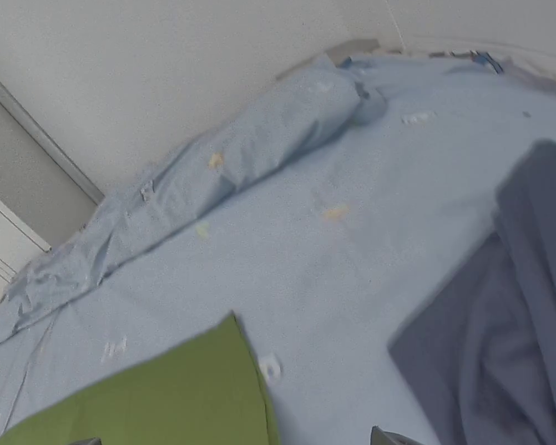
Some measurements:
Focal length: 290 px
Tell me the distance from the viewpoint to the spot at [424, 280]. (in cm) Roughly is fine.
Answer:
21 cm
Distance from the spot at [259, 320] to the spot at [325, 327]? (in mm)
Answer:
65 mm
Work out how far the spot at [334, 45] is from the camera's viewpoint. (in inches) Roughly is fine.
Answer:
52 in
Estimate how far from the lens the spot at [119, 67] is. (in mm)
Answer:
1220 mm
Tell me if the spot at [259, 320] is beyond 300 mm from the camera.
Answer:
nope
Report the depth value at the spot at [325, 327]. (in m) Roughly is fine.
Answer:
0.22 m
